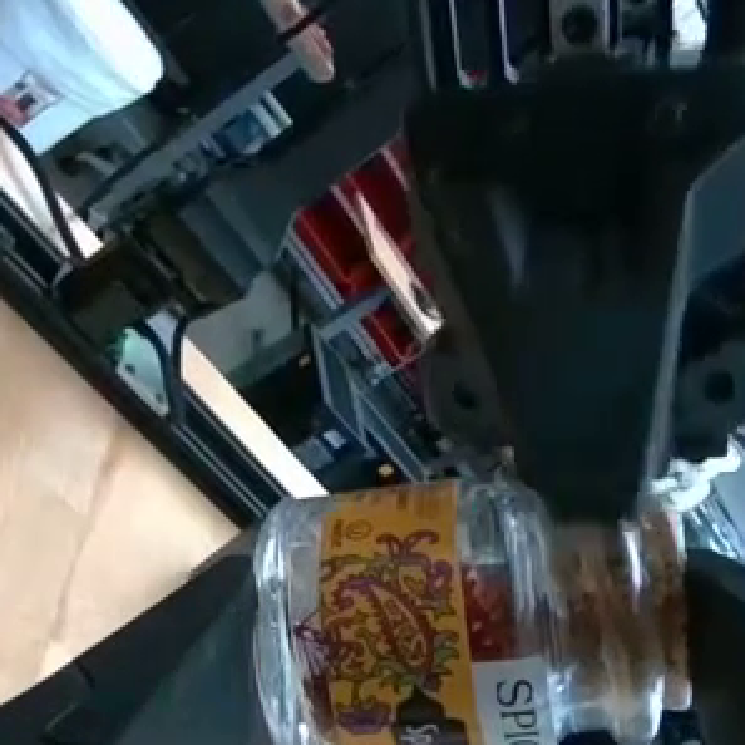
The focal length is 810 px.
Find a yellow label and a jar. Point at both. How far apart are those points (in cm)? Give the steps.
Yellow label: pixel (407, 726), depth ≈ 10.2 cm
Jar: pixel (467, 620), depth ≈ 9.9 cm
Gap across the image ≈ 1.6 cm
Depth gap = 10.2 - 9.9 = 0.3 cm
Total distance = sqrt(gap across the image^2 + depth gap^2) = sqrt(1.6^2 + 0.3^2) = 1.6 cm
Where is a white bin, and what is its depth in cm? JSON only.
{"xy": [51, 51], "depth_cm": 180.4}
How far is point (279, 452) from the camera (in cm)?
79.0
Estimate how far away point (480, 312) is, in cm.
12.0
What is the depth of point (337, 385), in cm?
242.4
